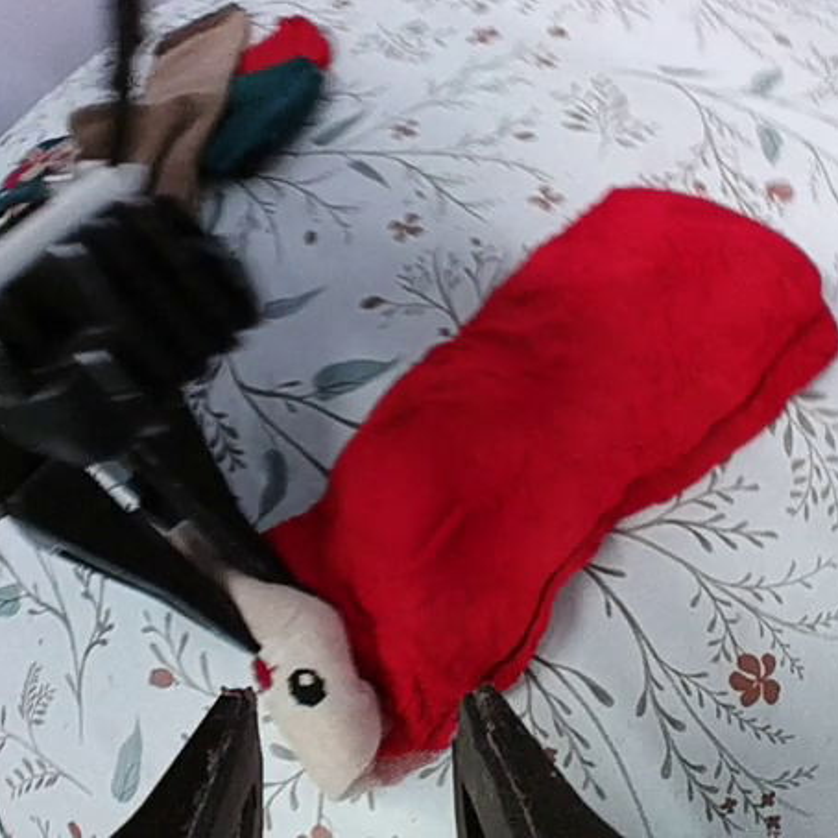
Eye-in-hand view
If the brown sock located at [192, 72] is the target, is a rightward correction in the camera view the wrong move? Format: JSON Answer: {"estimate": "yes"}
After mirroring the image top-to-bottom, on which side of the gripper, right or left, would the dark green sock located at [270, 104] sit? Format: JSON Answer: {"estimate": "left"}
